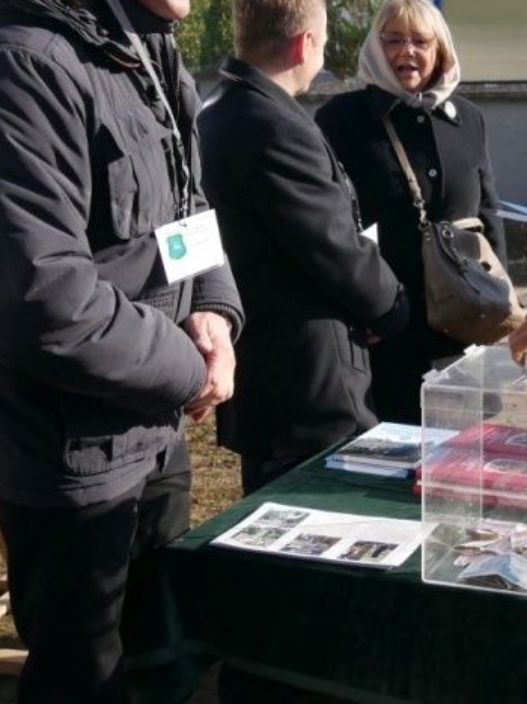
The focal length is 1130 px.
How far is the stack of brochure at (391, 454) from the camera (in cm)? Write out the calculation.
Edges: (325, 466), (458, 433)
True size: about 31.6 cm
Apparent size = sqrt((458 - 325)^2 + (466 - 433)^2) = 137 px
Distance = focal length * true size / apparent size = 1130 * 31.6 / 137 = 260.6 cm
